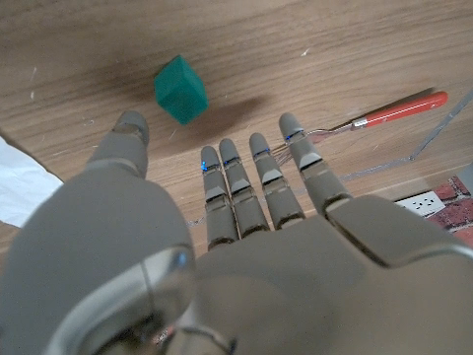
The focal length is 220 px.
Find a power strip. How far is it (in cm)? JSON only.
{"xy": [424, 203], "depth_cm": 53.4}
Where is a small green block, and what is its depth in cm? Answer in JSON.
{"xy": [178, 85], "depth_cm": 14.1}
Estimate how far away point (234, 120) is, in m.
0.208
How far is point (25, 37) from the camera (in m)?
0.120
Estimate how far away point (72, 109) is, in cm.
15.9
